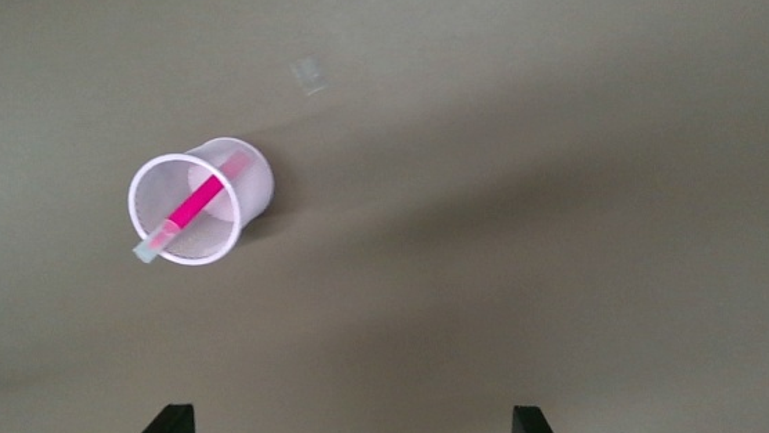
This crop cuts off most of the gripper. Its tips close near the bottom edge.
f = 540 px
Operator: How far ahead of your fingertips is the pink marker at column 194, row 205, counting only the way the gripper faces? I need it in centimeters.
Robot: 27.4 cm.
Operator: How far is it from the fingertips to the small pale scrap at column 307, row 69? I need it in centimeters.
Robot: 35.8 cm.
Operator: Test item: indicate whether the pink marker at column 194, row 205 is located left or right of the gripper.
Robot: Left.
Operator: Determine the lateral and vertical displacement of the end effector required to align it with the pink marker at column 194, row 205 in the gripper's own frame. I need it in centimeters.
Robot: Left: 14.9 cm; up: 4.6 cm.
